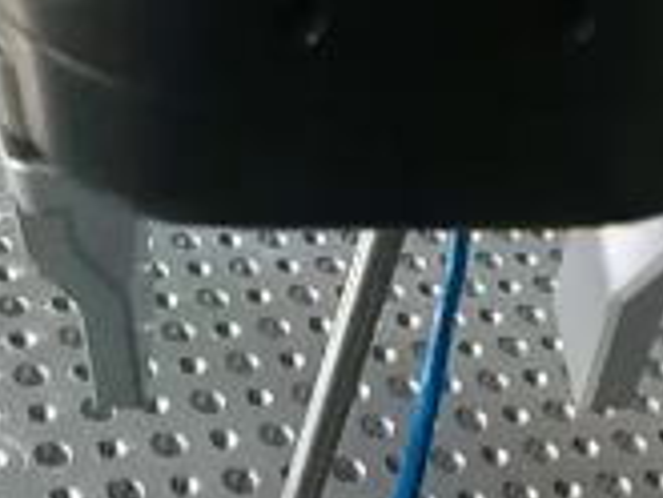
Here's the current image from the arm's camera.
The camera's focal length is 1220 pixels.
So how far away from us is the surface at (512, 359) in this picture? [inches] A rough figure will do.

Depth: 14 inches.

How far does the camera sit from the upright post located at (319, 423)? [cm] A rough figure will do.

Roughly 24 centimetres.

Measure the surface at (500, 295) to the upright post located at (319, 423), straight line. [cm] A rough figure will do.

They're about 15 centimetres apart.

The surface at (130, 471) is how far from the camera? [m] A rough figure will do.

Approximately 0.28 metres.

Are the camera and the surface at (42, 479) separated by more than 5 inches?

yes

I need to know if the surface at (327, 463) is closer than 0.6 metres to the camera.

yes

